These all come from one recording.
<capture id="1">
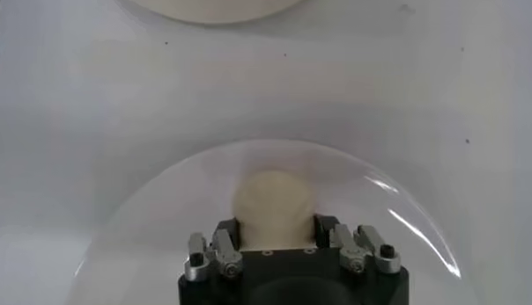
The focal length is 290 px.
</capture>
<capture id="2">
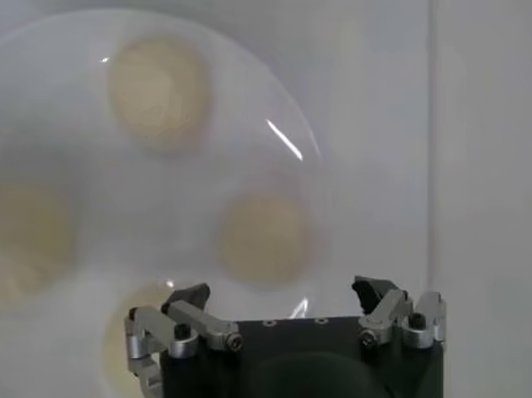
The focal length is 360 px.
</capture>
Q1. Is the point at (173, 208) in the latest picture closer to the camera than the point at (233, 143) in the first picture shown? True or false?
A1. False.

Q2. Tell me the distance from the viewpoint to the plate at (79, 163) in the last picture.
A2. 27.1cm.

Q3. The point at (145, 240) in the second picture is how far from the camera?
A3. 28.9cm.

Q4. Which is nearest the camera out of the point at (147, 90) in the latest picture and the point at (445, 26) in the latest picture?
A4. The point at (147, 90) in the latest picture.

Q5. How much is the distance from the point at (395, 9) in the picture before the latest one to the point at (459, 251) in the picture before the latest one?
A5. 23.5cm.

